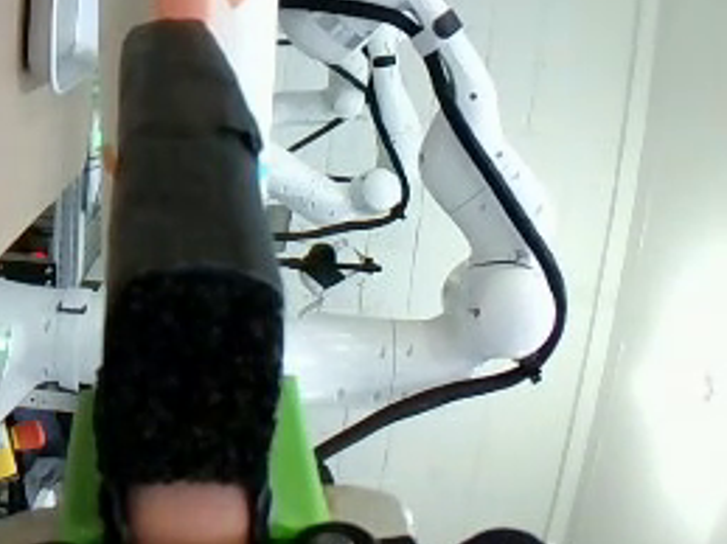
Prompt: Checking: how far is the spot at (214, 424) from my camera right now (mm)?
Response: About 101 millimeters.

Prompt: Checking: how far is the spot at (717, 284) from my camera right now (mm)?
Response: About 3305 millimeters.

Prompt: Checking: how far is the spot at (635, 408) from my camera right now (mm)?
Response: About 3942 millimeters.

